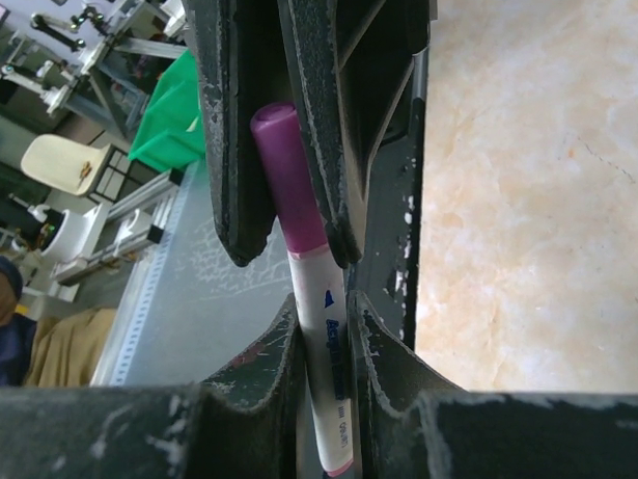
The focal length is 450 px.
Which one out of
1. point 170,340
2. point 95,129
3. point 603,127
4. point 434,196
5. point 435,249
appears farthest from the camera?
point 95,129

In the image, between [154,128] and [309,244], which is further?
[154,128]

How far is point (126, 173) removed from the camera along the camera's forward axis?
145.21 inches

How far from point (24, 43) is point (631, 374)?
3.743m

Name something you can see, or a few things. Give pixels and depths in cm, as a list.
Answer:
- thin white marker pen (328,389): 12.1 cm
- short purple plastic pen cap (280,170): 8.7 cm

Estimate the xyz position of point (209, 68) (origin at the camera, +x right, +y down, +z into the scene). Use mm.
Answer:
(-20, -31, 82)

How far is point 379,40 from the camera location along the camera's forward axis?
11.9cm

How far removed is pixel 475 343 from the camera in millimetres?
303

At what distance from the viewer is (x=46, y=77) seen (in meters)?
2.989

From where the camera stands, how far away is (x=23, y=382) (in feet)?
3.080

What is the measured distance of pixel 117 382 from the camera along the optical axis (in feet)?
2.145

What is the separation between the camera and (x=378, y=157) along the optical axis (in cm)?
46.8

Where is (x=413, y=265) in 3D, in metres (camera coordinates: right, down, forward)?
(0.079, 0.022, 0.371)

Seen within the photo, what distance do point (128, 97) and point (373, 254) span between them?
3997 mm

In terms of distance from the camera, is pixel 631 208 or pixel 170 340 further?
pixel 170 340

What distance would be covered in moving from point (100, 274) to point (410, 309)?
0.805 metres

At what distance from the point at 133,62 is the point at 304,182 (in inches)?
149.33

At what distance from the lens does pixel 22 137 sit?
4860mm
